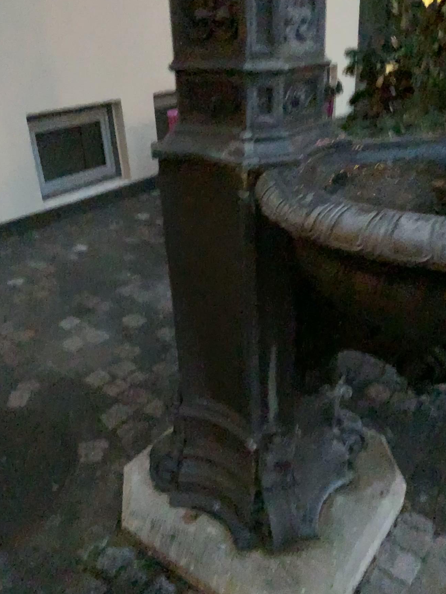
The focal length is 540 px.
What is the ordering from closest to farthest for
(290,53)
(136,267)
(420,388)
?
(290,53), (420,388), (136,267)

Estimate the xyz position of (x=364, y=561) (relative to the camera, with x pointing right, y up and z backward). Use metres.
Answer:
(0.35, -0.66, -1.35)

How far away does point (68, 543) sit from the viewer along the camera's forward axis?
146 cm

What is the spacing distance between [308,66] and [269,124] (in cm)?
15

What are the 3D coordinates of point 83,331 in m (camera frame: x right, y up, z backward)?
(-0.60, -0.15, -2.35)

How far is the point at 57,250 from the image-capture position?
10.2 feet

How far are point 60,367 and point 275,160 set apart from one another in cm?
149

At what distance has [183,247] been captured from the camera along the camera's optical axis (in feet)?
3.88

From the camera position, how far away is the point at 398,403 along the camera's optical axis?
6.12ft

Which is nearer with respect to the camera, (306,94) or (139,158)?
(306,94)

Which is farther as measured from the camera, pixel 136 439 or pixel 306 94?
pixel 136 439

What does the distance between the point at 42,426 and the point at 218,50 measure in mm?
1397

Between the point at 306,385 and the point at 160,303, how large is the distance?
133 centimetres

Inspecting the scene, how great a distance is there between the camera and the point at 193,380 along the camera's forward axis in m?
1.33

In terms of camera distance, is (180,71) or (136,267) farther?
(136,267)

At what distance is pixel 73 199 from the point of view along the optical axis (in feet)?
12.2

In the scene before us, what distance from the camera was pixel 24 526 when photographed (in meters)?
1.52

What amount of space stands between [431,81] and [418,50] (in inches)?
7.2

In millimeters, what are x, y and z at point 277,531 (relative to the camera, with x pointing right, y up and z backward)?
(132, -563, -1302)

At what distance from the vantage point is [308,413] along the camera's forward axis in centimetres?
139

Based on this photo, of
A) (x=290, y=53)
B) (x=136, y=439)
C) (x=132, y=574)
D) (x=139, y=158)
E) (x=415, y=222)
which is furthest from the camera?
(x=139, y=158)

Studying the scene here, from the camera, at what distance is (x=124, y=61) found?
12.2ft

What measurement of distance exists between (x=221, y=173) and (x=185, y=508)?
0.89 meters
